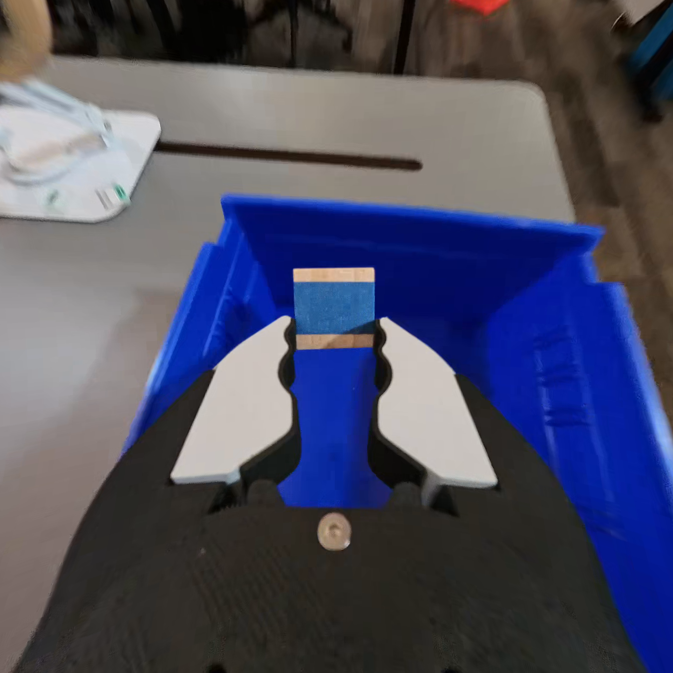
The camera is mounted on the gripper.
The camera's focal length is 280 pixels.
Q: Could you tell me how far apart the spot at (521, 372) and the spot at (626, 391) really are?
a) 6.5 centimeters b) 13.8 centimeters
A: a) 6.5 centimeters
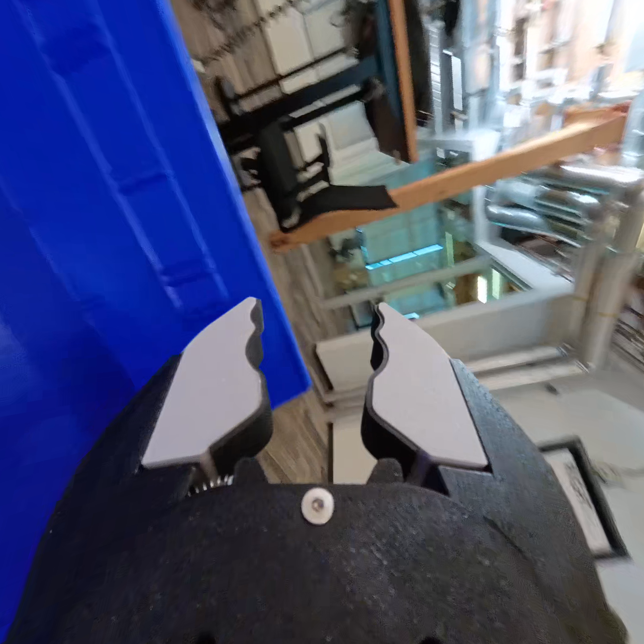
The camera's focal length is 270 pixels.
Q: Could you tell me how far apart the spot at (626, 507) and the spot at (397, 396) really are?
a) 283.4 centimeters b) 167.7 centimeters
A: a) 283.4 centimeters
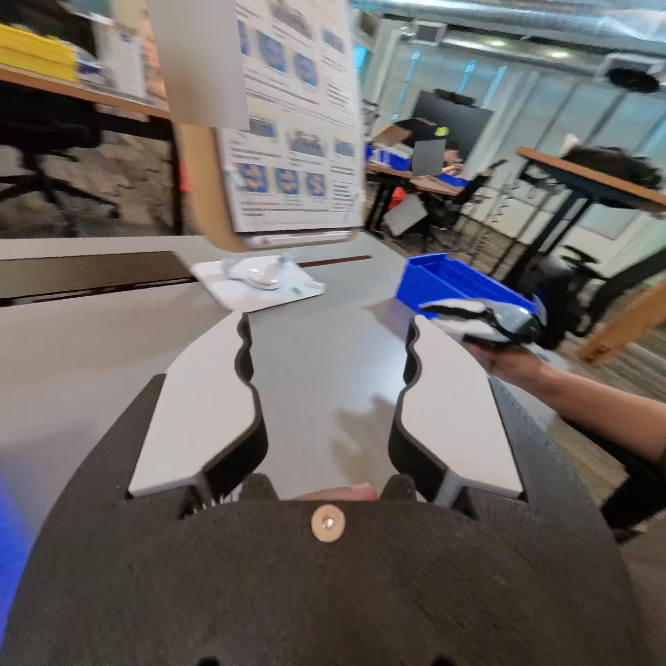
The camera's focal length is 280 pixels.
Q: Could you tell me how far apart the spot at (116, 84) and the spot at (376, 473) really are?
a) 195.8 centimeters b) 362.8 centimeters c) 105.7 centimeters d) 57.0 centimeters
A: a) 195.8 centimeters
